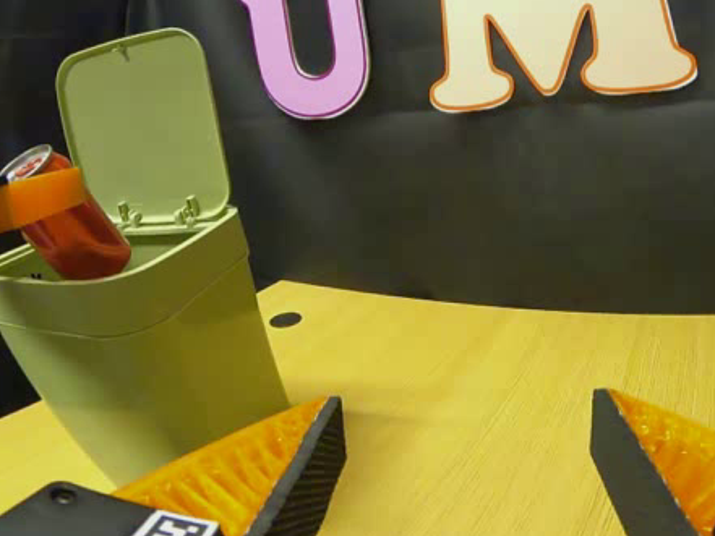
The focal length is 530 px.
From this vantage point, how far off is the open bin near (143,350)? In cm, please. Roughly 33.1 cm from the viewpoint.
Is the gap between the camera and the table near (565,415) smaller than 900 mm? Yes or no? yes
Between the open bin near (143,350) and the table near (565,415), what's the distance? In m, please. They're about 0.392 m apart.
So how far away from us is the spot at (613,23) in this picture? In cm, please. Looks like 49.5 cm.
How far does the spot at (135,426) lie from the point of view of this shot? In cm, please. 35.7 cm, roughly.
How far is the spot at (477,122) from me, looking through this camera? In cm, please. Approximately 64.7 cm.
